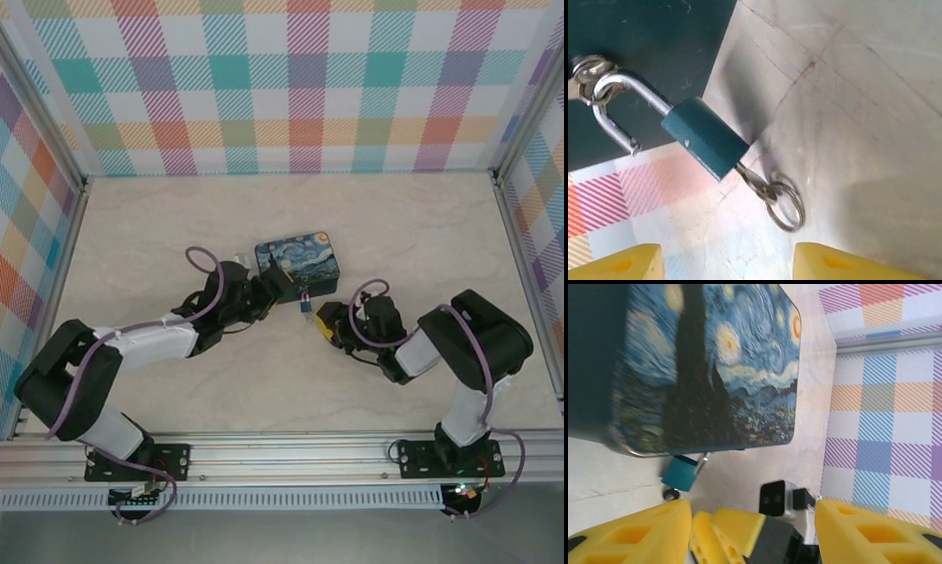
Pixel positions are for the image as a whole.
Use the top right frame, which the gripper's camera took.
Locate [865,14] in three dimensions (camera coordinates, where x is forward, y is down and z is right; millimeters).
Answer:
(74, -23, 20)

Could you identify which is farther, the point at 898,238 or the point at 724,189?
the point at 724,189

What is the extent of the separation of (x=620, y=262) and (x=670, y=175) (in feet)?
0.62

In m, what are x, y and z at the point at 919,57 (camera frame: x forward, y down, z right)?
(0.066, -0.014, 0.027)

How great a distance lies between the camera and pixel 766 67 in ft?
0.37

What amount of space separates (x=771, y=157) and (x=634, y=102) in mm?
55

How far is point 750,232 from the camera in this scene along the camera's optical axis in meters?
0.16

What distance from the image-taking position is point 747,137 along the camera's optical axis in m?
0.14

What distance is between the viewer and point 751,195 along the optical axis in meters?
0.15

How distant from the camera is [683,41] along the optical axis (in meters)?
0.12

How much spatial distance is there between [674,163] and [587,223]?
524 mm

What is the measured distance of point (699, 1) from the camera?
0.356 ft

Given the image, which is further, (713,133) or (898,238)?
(713,133)

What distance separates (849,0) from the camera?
0.249 ft

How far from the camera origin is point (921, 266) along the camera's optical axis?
0.08 m

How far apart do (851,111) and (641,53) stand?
6.7 centimetres

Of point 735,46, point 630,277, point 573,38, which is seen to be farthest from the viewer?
point 735,46

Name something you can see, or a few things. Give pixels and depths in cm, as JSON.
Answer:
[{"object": "silvery shackle", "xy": [645, 90], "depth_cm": 11.7}, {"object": "thin metal key", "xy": [752, 172], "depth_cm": 13.6}]
